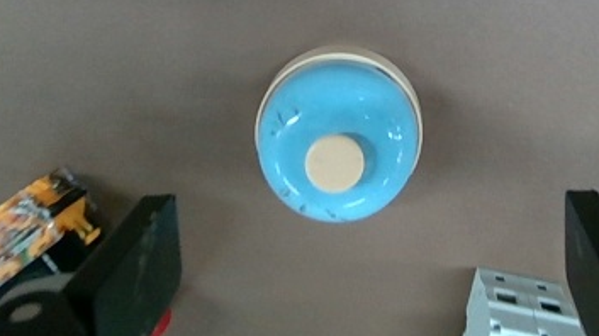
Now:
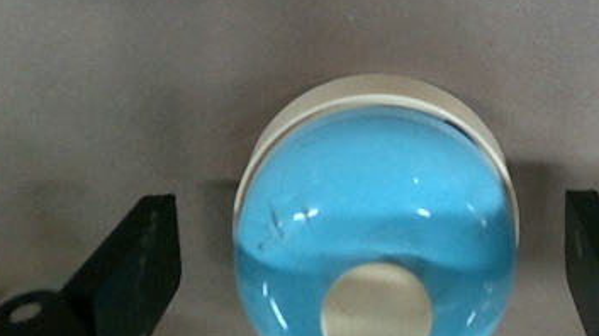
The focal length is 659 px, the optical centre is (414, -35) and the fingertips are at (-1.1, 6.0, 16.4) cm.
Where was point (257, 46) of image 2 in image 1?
[267, 30]
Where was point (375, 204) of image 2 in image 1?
[333, 108]
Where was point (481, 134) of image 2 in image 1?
[396, 75]
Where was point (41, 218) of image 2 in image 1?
[142, 139]
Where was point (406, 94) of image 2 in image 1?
[353, 53]
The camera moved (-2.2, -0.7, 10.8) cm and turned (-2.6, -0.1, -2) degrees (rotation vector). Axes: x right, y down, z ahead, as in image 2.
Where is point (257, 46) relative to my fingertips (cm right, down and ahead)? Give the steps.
Match in image 1: (267, 30)
Lens distortion: small
Without the rotation = (267, 30) rotated by (2.6, 0.1, 2) degrees = (267, -5)
Disparity in y = -5 − 46 = -51 px
Pixels from centre = -5 − (-35) = 30 px
Depth = (focal length × move down − pixels from centre × move ahead) / disparity = (659 × (-0.7) − 30 × 10.8) / (-51) = (-461.3 − 324) / (-51) = -785.3 / (-51) = 15.4 cm
Right of the camera = (x − centre x) × depth / focal length = (257 − 414) × 15.4 / 659 = -3.7 cm
Down from the camera = (y − centre y) × depth / focal length = (46 − (-35)) × 15.4 / 659 = 1.9 cm
Offset = (right, down, depth) − fingertips = (-3.7, 1.9, 15.4) − (-1.1, 6.0, 16.4) = (-2.6, -4.1, -1.0) cm
Would the fingertips close on that exact spot? no
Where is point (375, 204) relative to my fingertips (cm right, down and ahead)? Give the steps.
Match in image 1: (333, 108)
Lens distortion: small
Without the rotation = (333, 108) rotated by (2.6, 0.1, 2) degrees = (330, 74)
Disparity in y = 74 − 204 = -130 px
Pixels from centre = 74 − (-35) = 109 px
Depth = (focal length × move down − pixels from centre × move ahead) / disparity = (659 × (-0.7) − 109 × 10.8) / (-130) = (-461.3 − 1177.2) / (-130) = -1638.5 / (-130) = 12.6 cm
Right of the camera = (x − centre x) × depth / focal length = (375 − 414) × 12.6 / 659 = -0.7 cm
Down from the camera = (y − centre y) × depth / focal length = (204 − (-35)) × 12.6 / 659 = 4.6 cm
Offset = (right, down, depth) − fingertips = (-0.7, 4.6, 12.6) − (-1.1, 6.0, 16.4) = (0.4, -1.4, -3.8) cm
Would the fingertips close on that exact spot? no
